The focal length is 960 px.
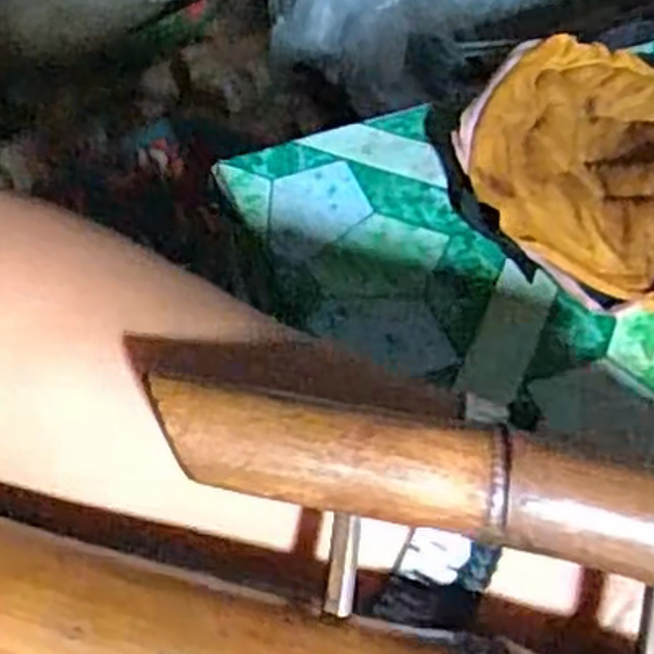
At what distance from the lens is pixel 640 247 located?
38.5 centimetres

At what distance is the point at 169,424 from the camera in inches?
8.66

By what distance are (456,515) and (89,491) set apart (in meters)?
0.093

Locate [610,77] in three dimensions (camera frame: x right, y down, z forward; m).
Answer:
(0.126, -0.113, 0.440)

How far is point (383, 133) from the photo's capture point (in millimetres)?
431

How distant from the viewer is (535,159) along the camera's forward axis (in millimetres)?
410

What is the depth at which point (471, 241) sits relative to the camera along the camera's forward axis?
40.8cm

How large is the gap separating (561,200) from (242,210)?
0.131 m

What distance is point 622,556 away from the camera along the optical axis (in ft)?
0.734

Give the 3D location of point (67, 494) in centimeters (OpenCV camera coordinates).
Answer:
(-6.8, 4.3, 25.0)

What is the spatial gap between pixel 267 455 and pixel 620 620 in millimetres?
95

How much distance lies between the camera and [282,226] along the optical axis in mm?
409

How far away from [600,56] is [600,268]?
4.26 inches

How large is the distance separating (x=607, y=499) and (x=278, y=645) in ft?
0.250

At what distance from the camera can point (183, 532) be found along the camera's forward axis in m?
0.251

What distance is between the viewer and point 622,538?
22.2 cm

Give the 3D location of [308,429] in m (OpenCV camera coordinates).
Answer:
(-0.005, 0.022, 0.220)

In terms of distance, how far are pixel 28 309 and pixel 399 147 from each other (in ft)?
0.743
